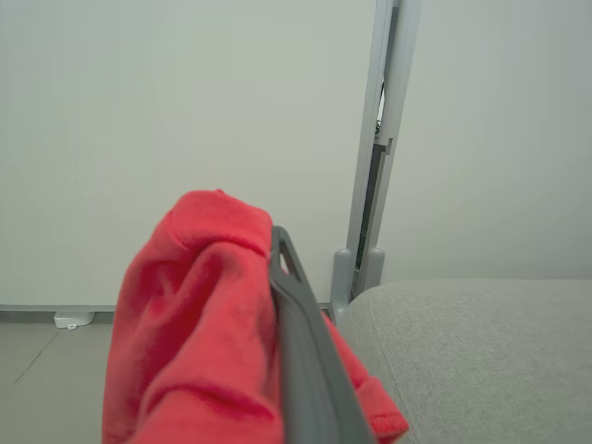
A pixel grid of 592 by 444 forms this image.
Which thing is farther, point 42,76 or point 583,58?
point 583,58

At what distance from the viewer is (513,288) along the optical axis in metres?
0.439

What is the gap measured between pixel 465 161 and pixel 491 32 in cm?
24.5

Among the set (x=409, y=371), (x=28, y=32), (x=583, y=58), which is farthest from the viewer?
(x=583, y=58)

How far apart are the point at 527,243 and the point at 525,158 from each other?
23.2 cm

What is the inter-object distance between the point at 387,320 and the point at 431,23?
52.9cm

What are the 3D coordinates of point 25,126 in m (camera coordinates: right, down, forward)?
(-0.542, -0.193, 0.544)

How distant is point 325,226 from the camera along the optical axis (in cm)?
71.3

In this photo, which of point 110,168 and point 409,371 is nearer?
point 409,371

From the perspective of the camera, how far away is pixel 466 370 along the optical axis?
0.303 m

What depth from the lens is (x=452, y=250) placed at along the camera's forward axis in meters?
0.779

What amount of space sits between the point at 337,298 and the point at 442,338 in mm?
465

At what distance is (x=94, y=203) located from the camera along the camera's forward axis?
2.053 ft

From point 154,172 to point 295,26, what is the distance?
395 mm

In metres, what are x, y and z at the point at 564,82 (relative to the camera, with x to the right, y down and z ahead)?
(0.540, -0.281, 0.624)

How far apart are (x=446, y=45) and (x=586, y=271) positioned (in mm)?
746

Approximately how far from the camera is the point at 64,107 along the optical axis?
0.540 metres

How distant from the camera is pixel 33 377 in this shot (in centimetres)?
62.0

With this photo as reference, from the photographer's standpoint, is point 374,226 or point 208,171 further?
point 374,226

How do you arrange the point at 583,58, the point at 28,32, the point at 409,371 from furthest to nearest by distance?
the point at 583,58 > the point at 28,32 > the point at 409,371

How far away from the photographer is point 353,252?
2.470ft

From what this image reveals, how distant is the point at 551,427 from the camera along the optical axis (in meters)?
0.247

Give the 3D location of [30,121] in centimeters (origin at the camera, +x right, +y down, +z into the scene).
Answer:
(-52.9, -20.2, 54.1)
